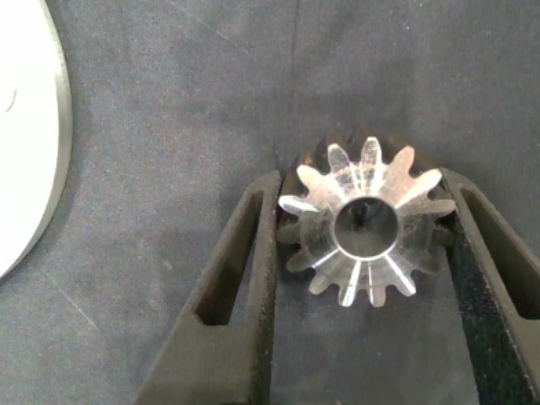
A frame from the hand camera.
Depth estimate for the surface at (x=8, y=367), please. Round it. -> Roughly 0.15 m.
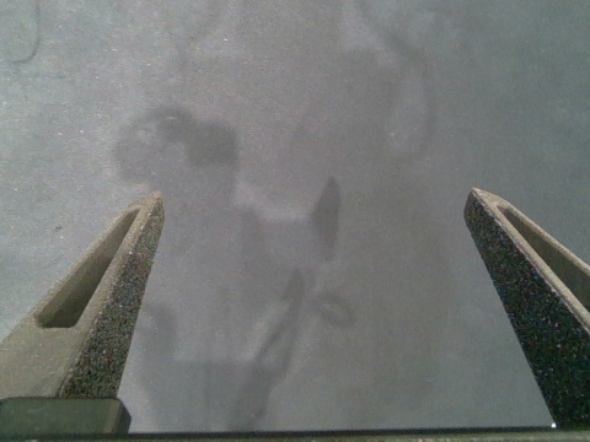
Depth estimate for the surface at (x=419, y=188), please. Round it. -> Roughly 0.26 m.
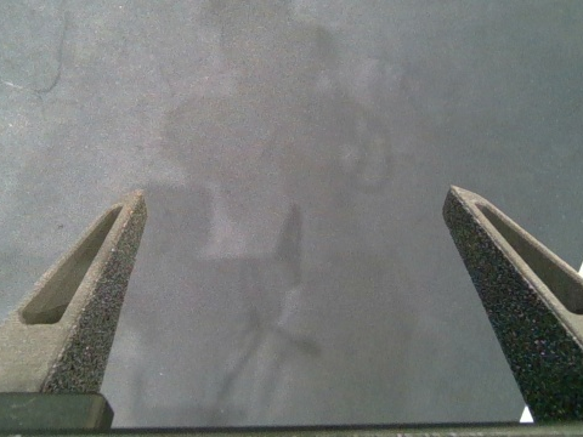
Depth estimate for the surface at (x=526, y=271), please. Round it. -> Roughly 0.09 m.
